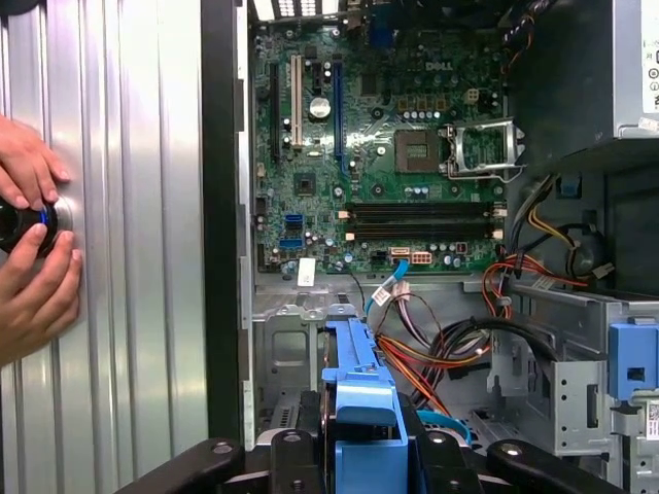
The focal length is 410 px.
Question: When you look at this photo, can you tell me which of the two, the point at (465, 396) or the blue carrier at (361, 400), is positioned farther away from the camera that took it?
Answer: The farther one is the point at (465, 396).

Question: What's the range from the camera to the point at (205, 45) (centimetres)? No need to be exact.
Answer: Maybe 24 cm.

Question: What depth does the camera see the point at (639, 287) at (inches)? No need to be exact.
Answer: Its depth is about 14 in.

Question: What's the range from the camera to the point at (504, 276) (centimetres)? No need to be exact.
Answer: It's about 39 cm away.

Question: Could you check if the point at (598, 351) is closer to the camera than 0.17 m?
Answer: no

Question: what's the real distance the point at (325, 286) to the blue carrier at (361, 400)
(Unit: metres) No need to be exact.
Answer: Looks like 0.28 m.

